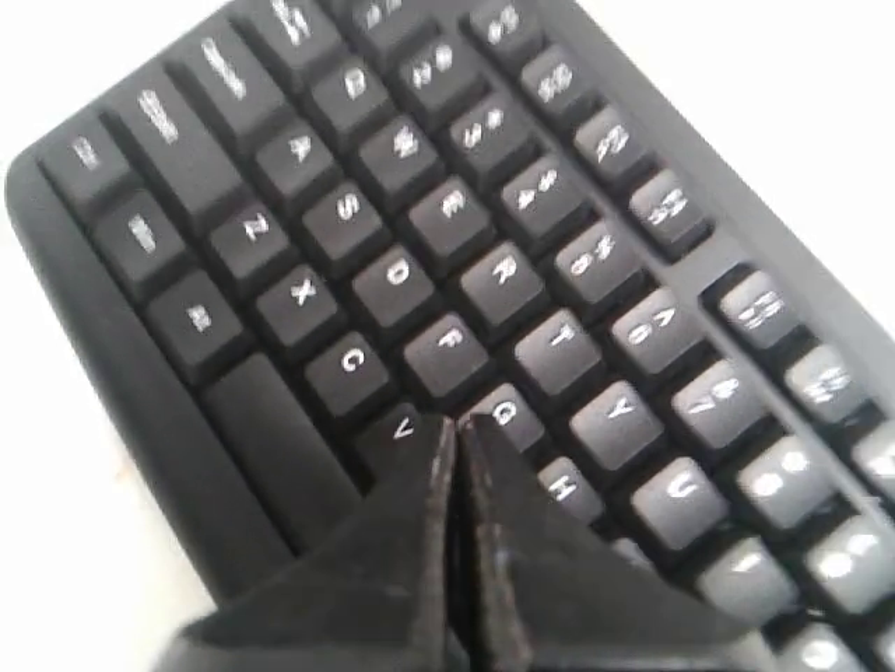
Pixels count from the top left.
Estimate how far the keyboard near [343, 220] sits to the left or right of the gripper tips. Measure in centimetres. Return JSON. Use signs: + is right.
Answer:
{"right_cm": -2.4}
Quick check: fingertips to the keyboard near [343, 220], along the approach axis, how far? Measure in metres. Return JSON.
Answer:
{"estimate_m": 0.051}
